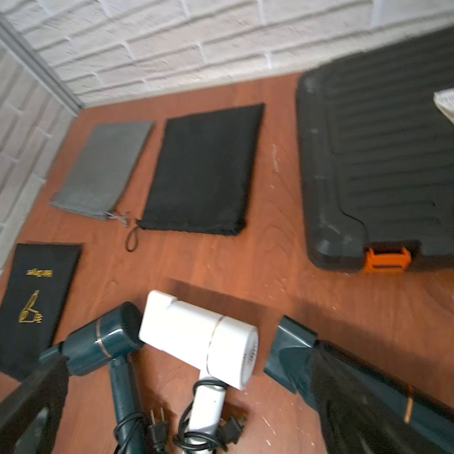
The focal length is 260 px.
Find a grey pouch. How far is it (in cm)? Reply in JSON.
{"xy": [88, 196], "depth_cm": 56.4}
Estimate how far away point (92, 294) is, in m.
0.464
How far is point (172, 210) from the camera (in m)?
0.440
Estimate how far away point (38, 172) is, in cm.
75.4
